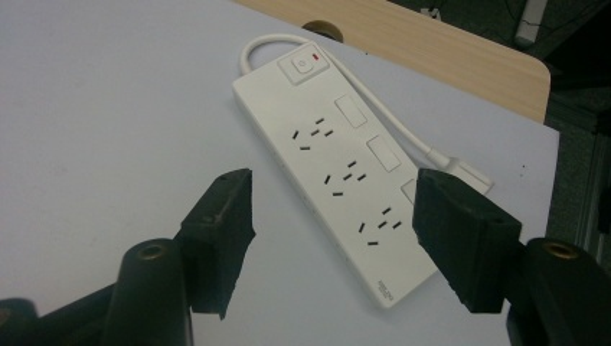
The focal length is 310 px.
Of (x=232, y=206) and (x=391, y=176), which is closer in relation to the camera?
(x=232, y=206)

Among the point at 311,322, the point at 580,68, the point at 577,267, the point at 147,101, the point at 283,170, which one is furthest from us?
the point at 580,68

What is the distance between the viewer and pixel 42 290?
0.743 ft

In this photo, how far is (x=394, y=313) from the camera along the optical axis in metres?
0.236

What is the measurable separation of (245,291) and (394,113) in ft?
0.651

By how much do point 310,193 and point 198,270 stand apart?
16.8 centimetres

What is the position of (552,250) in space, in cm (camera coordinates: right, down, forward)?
(5.2, 1.6, 6.5)

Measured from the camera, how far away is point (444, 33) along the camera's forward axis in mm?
348

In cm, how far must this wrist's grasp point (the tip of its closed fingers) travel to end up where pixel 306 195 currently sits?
12.5

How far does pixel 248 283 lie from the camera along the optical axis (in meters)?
0.236

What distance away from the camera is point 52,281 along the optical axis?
9.01 inches

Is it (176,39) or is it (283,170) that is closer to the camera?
(283,170)

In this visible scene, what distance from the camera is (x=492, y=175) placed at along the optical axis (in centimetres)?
27.5

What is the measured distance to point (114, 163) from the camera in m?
0.259

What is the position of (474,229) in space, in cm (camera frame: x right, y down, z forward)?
(3.9, 1.3, 7.2)

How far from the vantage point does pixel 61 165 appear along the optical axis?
0.839 feet

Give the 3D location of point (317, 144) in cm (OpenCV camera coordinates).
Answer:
(1.0, -2.2, 24.7)

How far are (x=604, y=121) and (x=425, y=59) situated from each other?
1.074 m

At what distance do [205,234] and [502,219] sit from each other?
66 millimetres

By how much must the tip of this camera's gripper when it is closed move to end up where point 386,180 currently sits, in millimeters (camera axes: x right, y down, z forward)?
(54, 0, 128)

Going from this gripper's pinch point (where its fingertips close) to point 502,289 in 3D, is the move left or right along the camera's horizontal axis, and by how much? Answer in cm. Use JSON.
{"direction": "right", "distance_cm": 3.6}

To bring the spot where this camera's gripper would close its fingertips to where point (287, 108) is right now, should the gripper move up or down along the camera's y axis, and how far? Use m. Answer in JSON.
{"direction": "up", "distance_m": 0.058}

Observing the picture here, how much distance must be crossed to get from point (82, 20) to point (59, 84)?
0.071 meters

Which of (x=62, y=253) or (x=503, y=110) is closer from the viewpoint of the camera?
(x=62, y=253)

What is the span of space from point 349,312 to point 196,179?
160 mm

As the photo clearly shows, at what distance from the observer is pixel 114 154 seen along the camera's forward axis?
10.28 inches

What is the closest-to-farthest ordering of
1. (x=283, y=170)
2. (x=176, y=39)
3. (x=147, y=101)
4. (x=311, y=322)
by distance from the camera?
(x=311, y=322) < (x=283, y=170) < (x=147, y=101) < (x=176, y=39)
